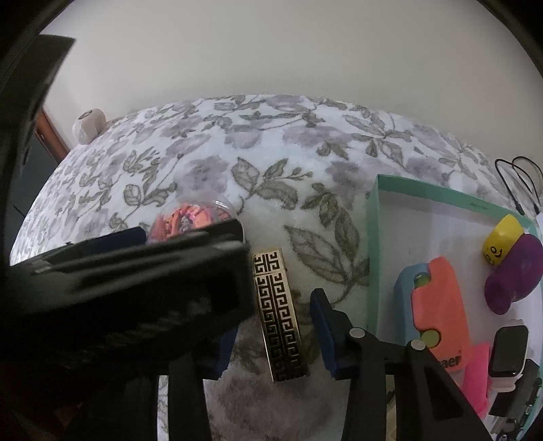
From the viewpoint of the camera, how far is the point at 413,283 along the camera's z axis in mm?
101

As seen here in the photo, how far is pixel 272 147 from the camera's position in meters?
0.201

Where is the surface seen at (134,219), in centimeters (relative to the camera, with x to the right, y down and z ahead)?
(-14.4, -2.0, 17.8)

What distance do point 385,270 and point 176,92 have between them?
503 mm

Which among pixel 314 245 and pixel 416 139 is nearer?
pixel 314 245

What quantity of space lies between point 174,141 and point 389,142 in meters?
0.270

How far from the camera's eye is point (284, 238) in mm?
149

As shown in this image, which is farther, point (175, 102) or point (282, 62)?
point (175, 102)

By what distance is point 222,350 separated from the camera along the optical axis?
0.072 m

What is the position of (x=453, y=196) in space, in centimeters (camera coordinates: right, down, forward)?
(14.6, -3.5, 12.3)

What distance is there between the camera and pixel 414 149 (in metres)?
0.187

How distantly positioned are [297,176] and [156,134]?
0.841 ft

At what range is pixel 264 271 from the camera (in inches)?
4.85

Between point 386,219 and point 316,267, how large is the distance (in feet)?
0.216

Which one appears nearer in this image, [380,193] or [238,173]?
[380,193]

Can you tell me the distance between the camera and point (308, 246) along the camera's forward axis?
0.144 m

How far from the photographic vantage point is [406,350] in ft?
0.197
